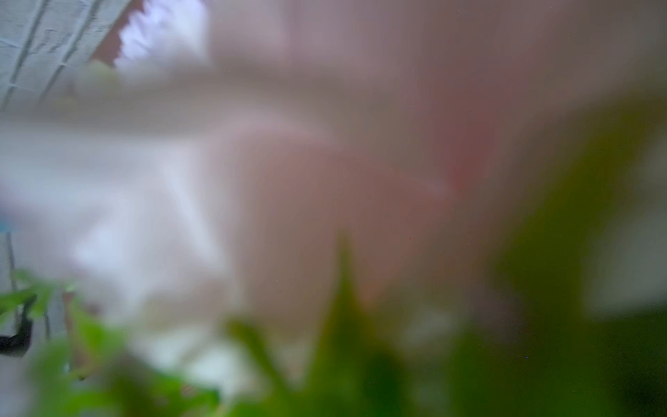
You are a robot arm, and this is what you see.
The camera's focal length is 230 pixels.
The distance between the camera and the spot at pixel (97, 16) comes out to 339 millimeters.
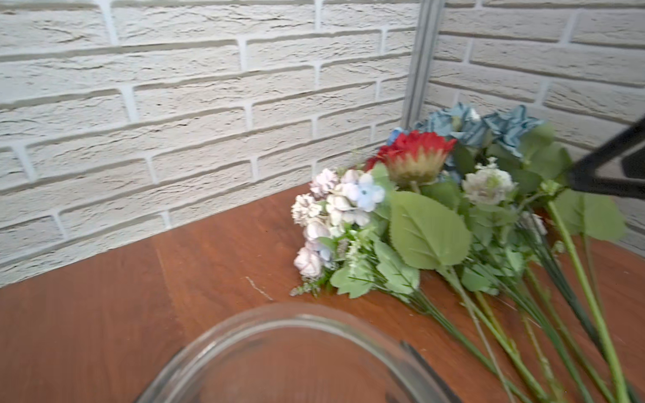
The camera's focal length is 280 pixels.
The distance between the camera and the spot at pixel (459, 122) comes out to 423 millimeters.
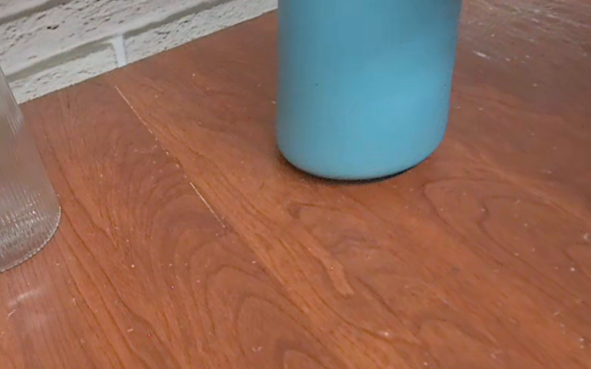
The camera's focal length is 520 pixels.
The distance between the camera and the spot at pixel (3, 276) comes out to 281 millimeters.
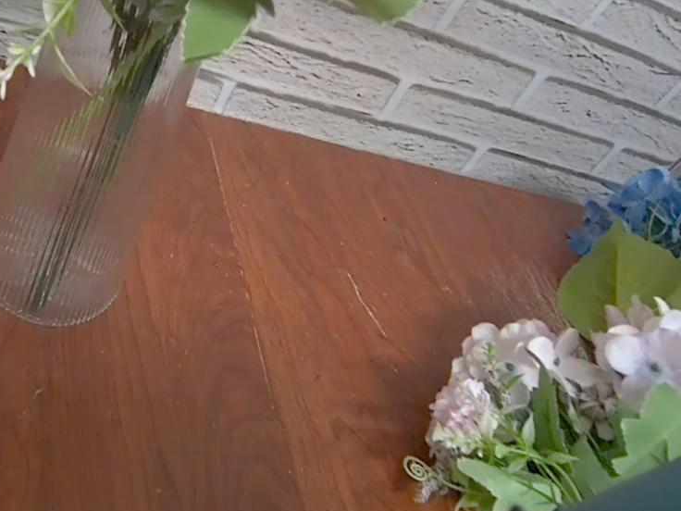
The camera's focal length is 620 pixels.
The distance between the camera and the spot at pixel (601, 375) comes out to 427 millimeters.
